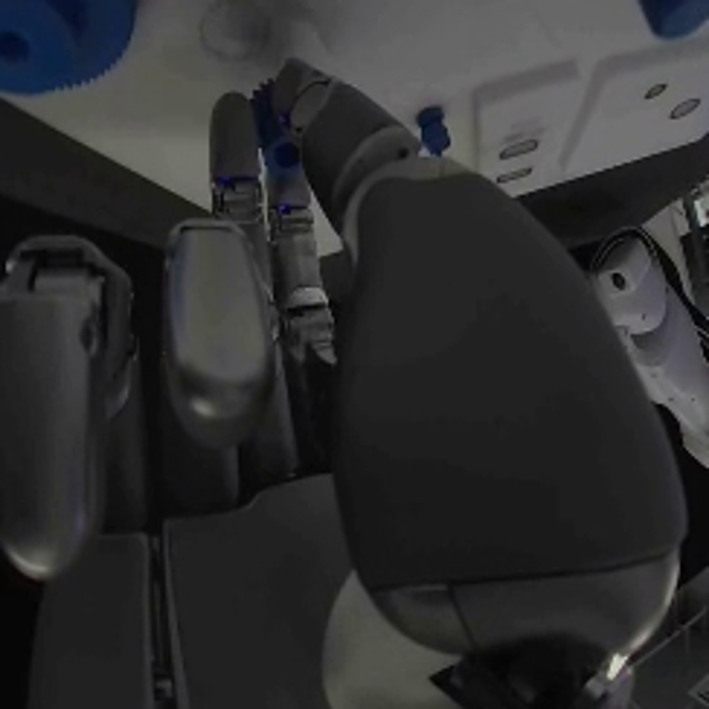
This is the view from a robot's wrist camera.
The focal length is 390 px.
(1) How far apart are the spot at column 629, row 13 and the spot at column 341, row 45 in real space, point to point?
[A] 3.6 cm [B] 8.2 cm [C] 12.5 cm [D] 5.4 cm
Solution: C
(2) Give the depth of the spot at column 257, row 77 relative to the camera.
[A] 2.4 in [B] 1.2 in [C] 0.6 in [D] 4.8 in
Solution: D
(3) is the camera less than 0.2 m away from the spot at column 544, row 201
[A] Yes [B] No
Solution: B
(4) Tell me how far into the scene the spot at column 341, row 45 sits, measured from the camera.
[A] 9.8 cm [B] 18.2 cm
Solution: A
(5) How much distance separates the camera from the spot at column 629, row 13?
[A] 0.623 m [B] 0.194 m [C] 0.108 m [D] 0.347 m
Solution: C
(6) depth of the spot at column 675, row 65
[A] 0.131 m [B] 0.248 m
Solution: A
